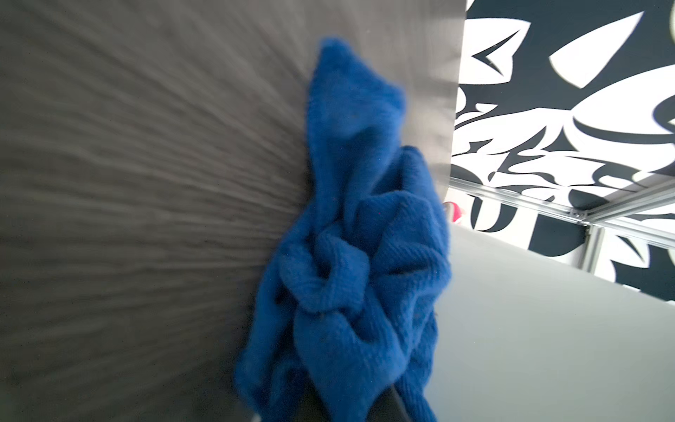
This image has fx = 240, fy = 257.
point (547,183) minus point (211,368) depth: 59.7 cm.
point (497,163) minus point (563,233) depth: -10.5 cm.
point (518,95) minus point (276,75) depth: 34.4 cm.
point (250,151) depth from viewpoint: 6.2 cm.
